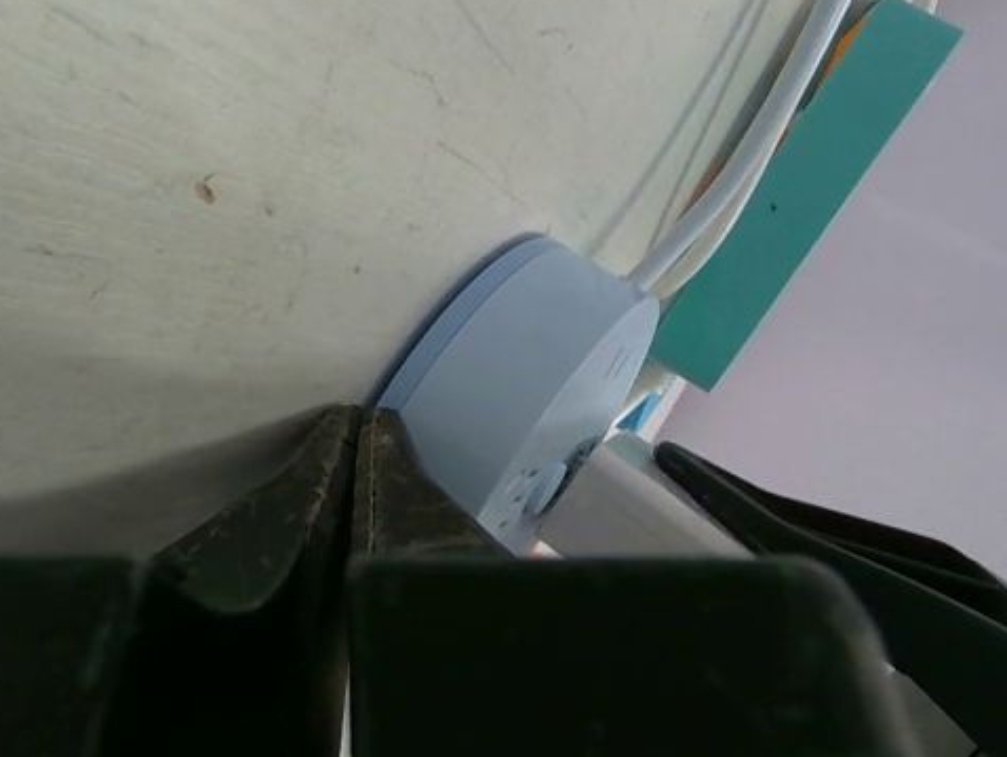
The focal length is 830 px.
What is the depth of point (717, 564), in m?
0.034
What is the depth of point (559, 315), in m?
0.160
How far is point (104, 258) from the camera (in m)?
0.082
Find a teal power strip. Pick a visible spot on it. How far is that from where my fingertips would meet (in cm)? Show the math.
Where the fingertips would meet: at (361, 426), depth ~ 14.9 cm
Teal power strip: at (900, 49), depth ~ 29.2 cm
Forward = object depth - fingertip depth = 29.2 - 14.9 = 14.3 cm
Right of the fingertips ~ 18.7 cm
Down from the fingertips ~ -11.8 cm
Total distance = sqrt(forward**2 + right**2 + down**2) = sqrt(14.3**2 + 18.7**2 + (-11.8)**2) = 26.3 cm
